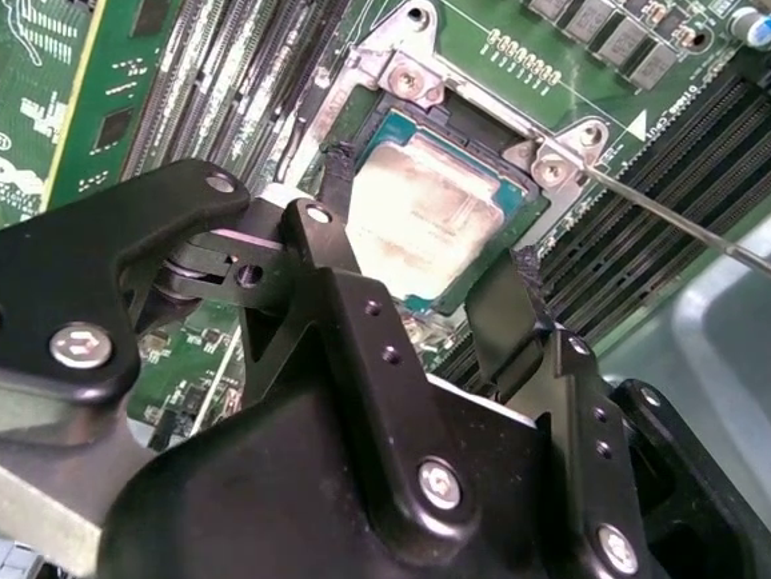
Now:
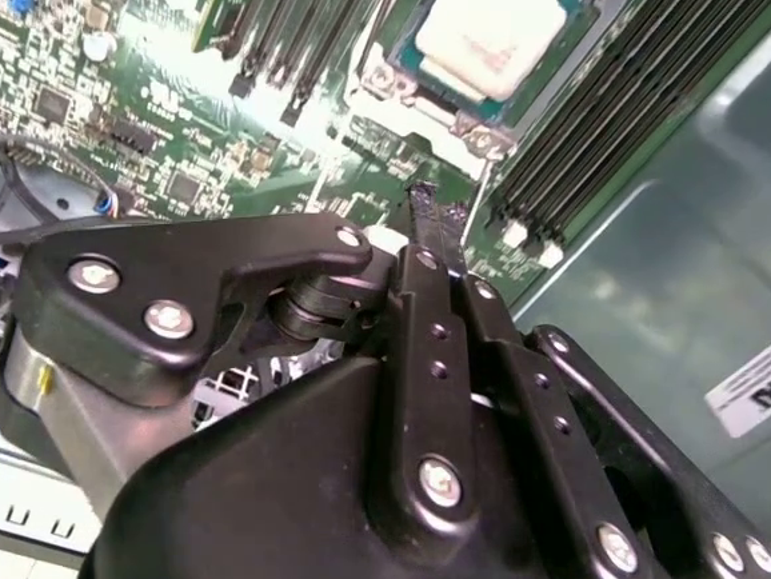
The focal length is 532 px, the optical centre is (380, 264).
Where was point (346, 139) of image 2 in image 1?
hidden
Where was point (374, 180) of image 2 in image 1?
hidden
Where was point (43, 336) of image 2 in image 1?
out of view
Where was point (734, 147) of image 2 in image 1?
[711, 373]
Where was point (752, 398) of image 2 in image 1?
out of view
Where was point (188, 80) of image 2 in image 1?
hidden
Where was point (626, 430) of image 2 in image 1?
on the gripper
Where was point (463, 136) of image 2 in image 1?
hidden
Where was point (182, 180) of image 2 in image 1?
hidden
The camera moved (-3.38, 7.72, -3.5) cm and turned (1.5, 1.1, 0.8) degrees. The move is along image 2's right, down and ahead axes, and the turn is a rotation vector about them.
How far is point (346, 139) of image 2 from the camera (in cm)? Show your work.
Same point in image 1: hidden, so can't triangulate
Depth: about 21.8 cm
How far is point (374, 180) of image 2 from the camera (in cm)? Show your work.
Same point in image 1: hidden, so can't triangulate
Depth: about 22.8 cm
